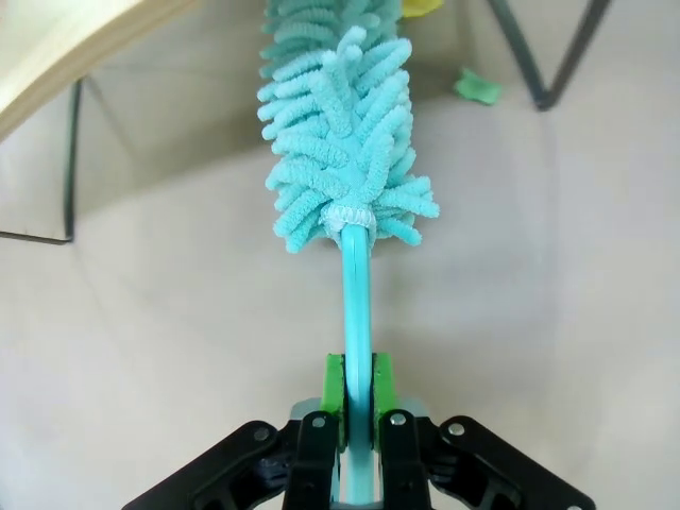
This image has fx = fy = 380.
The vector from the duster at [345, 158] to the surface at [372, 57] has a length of 4.5 centimetres.
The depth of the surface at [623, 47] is 19.0 centimetres.
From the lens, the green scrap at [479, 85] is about 21.5 centimetres away.
